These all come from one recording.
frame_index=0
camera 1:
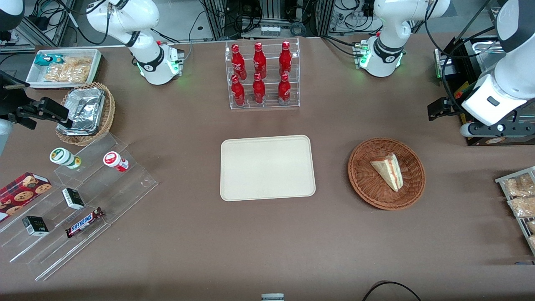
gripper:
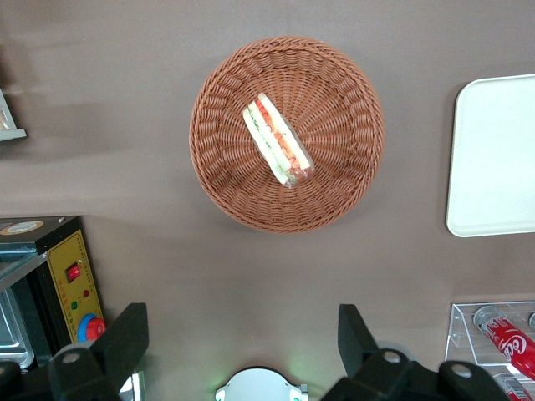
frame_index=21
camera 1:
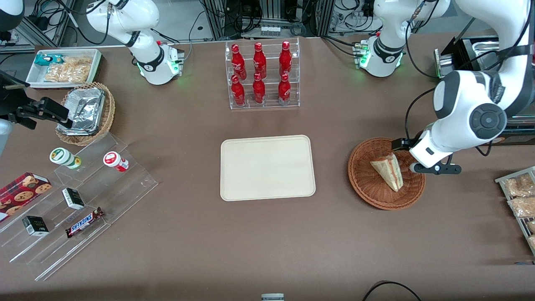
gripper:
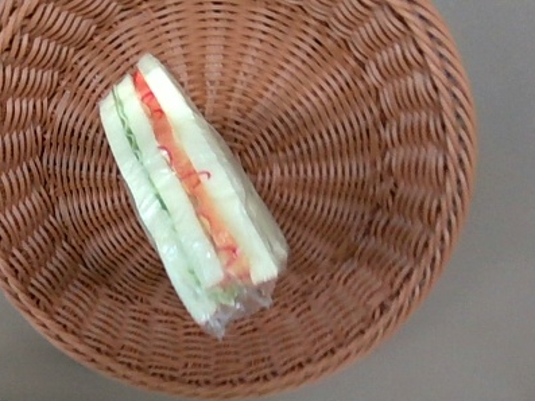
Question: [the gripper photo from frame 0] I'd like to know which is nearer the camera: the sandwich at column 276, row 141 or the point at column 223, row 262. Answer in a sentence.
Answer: Looking at the sandwich at column 276, row 141 and the point at column 223, row 262, the camera sits closer to the sandwich at column 276, row 141.

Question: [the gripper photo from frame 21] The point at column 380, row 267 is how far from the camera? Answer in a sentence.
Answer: From the look of it, the point at column 380, row 267 is 34.4 cm from the camera.

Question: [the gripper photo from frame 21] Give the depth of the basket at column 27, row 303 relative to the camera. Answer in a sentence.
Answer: The photo places the basket at column 27, row 303 at a depth of 30.7 cm.

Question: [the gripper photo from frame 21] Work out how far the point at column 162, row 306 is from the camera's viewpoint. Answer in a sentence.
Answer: The photo places the point at column 162, row 306 at a depth of 36.4 cm.

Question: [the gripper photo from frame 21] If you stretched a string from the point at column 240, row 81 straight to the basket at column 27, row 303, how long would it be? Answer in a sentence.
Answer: The distance from the point at column 240, row 81 to the basket at column 27, row 303 is 19.0 cm.

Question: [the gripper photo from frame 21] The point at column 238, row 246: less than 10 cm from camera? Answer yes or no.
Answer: No

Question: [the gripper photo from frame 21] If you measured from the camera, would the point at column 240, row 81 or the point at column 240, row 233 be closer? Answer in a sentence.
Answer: For the point at column 240, row 81 versus the point at column 240, row 233, closer to the camera is the point at column 240, row 233.

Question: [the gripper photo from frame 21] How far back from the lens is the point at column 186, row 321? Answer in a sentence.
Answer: In camera coordinates, the point at column 186, row 321 has a depth of 36.7 cm.

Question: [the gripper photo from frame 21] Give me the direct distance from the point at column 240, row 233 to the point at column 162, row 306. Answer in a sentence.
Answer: The point at column 240, row 233 and the point at column 162, row 306 sit about 14.8 cm from each other.

